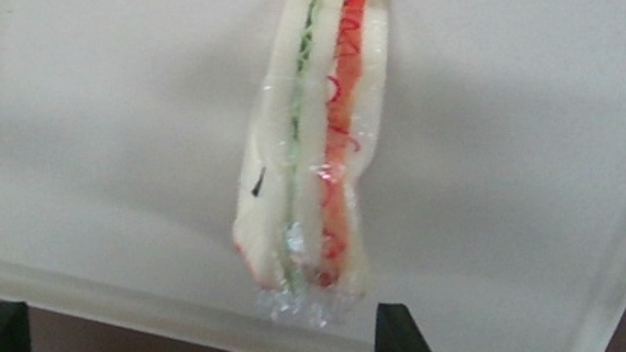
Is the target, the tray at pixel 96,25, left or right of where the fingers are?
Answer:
left
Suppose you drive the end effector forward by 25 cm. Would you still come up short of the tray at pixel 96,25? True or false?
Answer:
False.
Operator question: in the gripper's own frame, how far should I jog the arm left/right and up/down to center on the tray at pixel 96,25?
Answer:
Left by 6.6 cm / up by 7.8 cm.
